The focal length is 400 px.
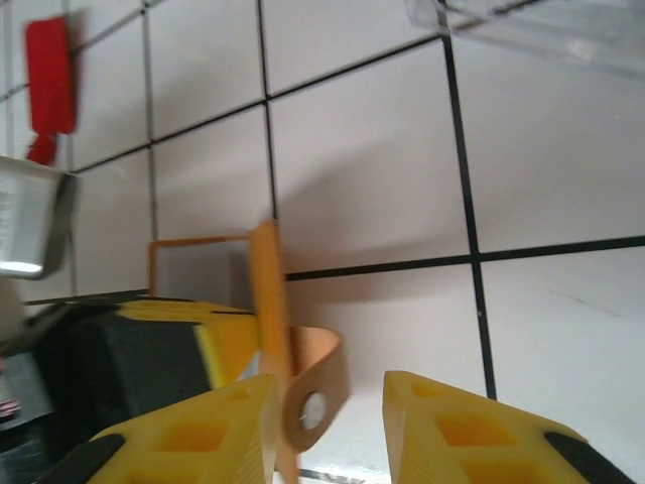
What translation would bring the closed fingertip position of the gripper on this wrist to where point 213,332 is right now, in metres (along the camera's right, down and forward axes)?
(-0.048, 0.002, 0.073)

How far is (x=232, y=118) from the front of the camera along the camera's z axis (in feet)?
0.771

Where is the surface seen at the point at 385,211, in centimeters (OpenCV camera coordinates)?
(2.9, -1.6, 18.6)

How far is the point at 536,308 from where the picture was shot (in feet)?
0.504

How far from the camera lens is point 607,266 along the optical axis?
143 mm

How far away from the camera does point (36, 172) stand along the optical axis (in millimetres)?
140

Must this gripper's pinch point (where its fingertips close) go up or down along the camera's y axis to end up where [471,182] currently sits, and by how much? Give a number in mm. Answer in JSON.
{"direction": "up", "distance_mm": 61}

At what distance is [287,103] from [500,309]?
0.148 m

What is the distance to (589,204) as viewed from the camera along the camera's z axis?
146mm

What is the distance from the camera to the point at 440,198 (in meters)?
0.173

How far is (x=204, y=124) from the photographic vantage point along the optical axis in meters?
0.248

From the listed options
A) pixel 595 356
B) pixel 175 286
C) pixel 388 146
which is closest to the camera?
pixel 595 356

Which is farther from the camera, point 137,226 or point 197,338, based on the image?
point 137,226

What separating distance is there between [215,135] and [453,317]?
0.561 feet

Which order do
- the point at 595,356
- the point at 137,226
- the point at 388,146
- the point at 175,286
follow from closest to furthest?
the point at 595,356 → the point at 388,146 → the point at 175,286 → the point at 137,226

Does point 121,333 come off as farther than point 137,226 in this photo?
No

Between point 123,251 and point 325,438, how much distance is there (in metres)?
0.189

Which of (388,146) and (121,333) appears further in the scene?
(388,146)

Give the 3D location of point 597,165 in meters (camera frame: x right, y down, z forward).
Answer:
(0.102, -0.030, 0.146)

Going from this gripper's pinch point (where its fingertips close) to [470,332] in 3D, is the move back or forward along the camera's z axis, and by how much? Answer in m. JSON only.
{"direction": "forward", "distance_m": 0.072}

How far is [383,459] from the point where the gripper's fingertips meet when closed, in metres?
0.111

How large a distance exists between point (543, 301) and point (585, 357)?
24 millimetres

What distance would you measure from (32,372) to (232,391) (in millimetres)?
89

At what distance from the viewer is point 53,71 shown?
1.032 ft

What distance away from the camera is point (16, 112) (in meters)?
0.369

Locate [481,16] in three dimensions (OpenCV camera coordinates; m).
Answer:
(0.067, -0.097, 0.166)

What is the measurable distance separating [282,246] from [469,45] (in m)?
0.128
